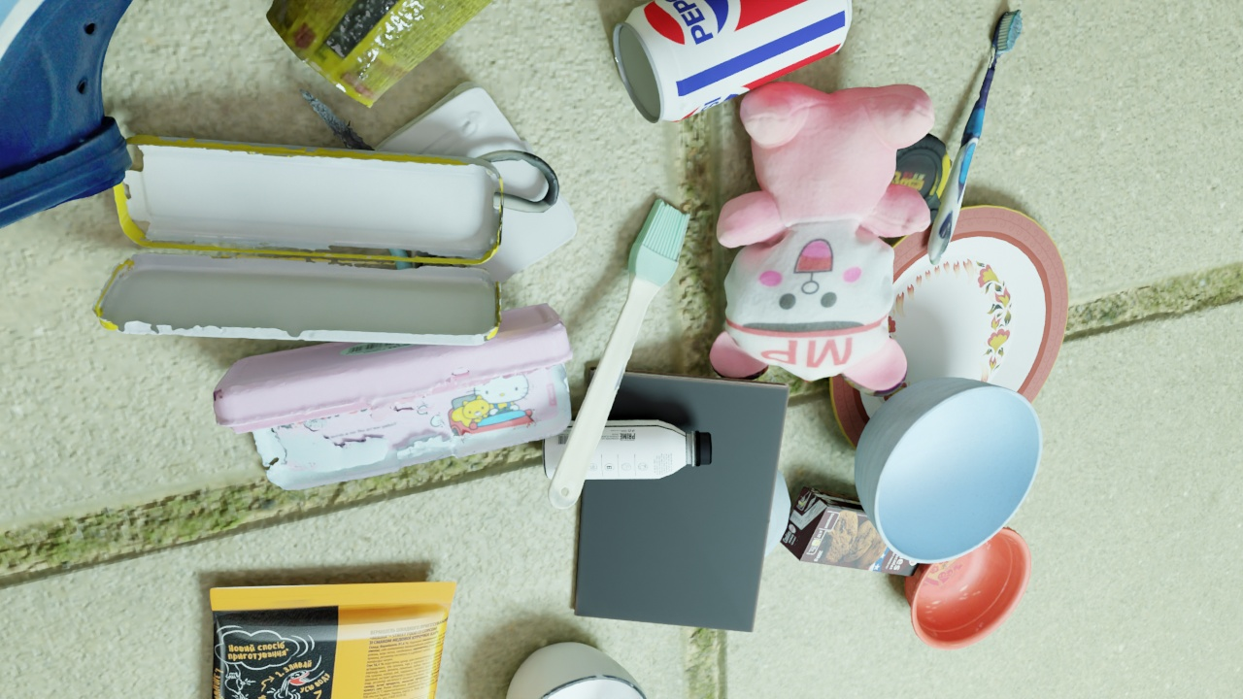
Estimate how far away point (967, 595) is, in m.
0.795
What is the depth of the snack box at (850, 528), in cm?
75.3
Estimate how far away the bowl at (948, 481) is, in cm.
69.5
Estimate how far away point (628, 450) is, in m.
0.600
